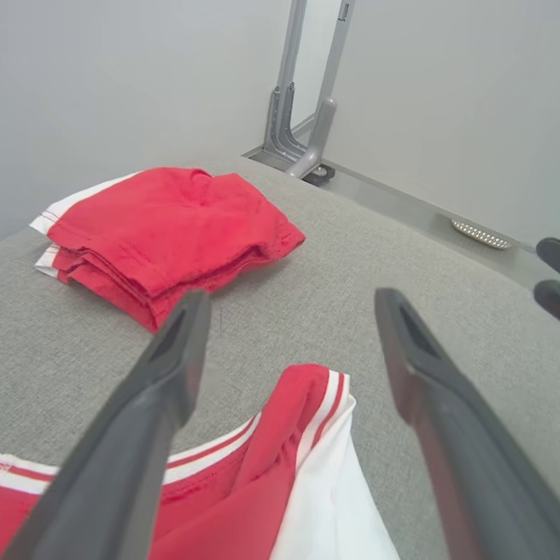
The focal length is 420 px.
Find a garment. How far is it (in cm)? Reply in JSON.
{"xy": [160, 234], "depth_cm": 30.3}
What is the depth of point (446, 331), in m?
0.36
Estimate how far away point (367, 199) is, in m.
1.23
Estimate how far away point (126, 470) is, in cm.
6.2
